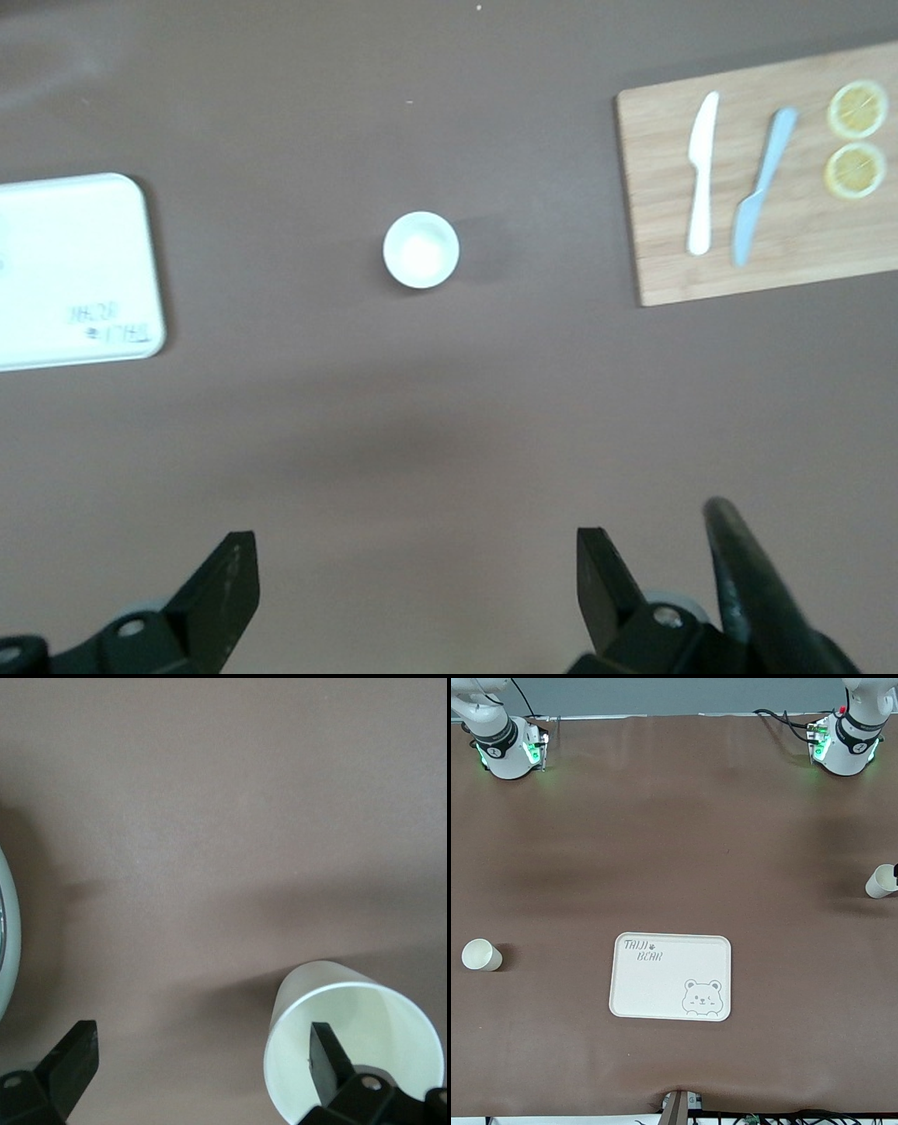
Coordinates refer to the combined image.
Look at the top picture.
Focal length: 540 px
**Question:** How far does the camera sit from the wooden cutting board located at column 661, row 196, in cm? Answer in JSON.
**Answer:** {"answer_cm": 60.0}

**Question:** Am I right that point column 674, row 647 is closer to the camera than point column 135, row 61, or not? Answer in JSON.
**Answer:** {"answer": true}

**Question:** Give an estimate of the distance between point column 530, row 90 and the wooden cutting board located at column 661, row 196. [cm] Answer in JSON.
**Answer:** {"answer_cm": 18.7}

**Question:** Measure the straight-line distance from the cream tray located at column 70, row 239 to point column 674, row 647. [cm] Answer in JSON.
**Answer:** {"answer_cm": 76.8}

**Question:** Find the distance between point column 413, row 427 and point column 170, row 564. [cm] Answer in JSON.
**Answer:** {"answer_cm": 37.1}

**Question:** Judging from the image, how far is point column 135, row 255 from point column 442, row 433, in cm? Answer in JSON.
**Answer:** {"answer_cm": 42.8}

